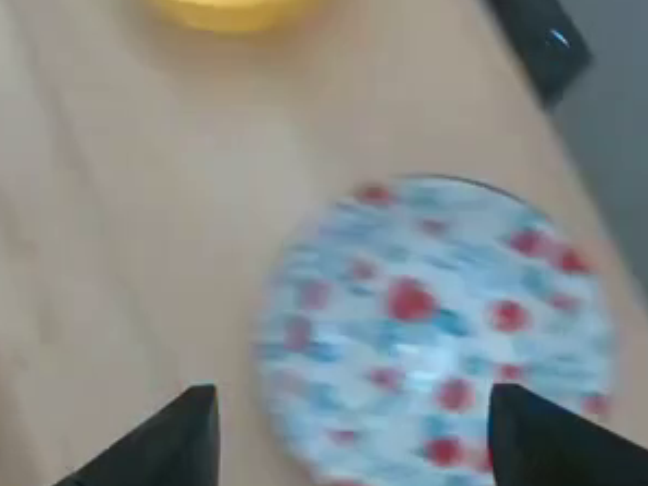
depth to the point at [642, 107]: 139.0 centimeters
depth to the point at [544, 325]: 25.3 centimeters
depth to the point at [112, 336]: 43.7 centimeters
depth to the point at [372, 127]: 31.9 centimeters
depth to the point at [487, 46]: 33.0 centimeters
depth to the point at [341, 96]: 32.2 centimeters
